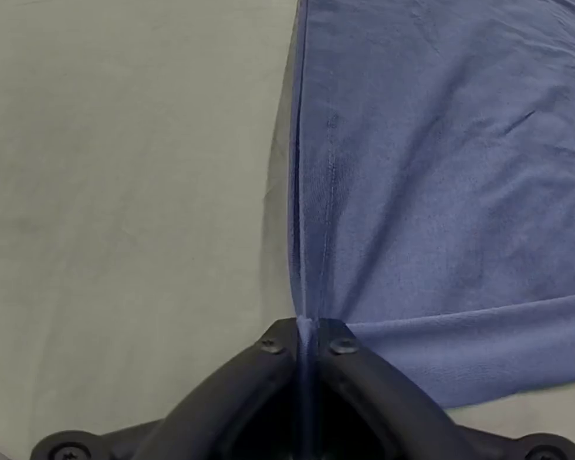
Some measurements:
- ok so the spot at (289, 220) and the spot at (28, 61), which one is further away from the camera in this shot
[A] the spot at (28, 61) [B] the spot at (289, 220)
- [A]
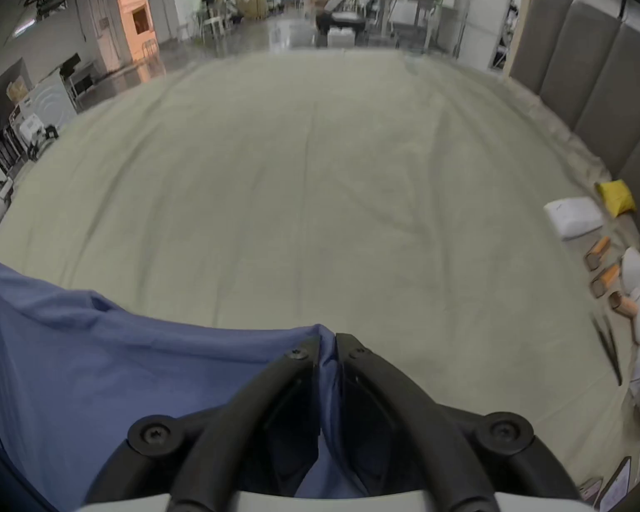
- ok so the spot at (273, 196) and the spot at (192, 295), which one is further away from the camera in this shot
[A] the spot at (192, 295) [B] the spot at (273, 196)
- [B]
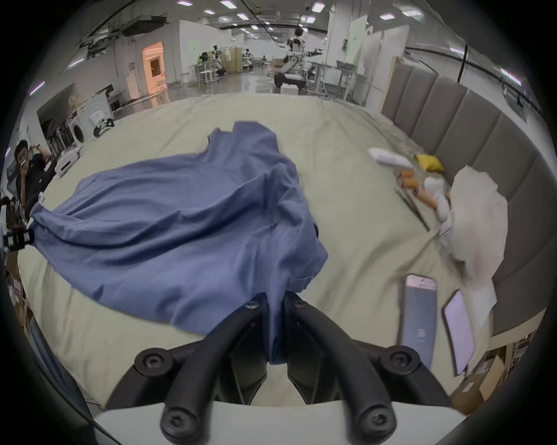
- ok so the spot at (144, 226) and the spot at (175, 124), which one is further away from the camera in this shot
[A] the spot at (175, 124) [B] the spot at (144, 226)
- [A]
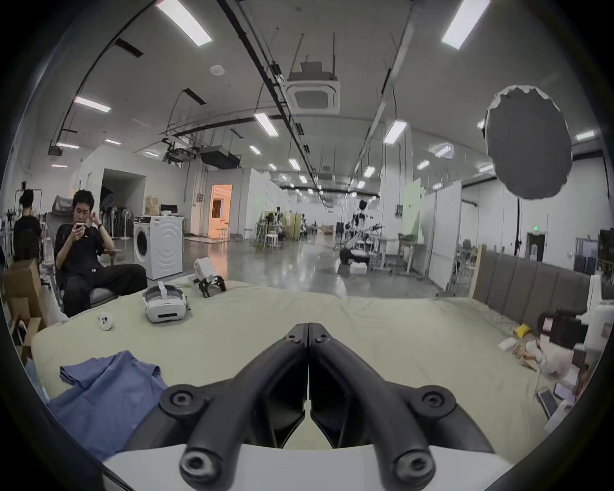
- ok so the spot at (166, 314) and the spot at (205, 183), which one is further away from the camera in this shot
[A] the spot at (166, 314) [B] the spot at (205, 183)
- [B]
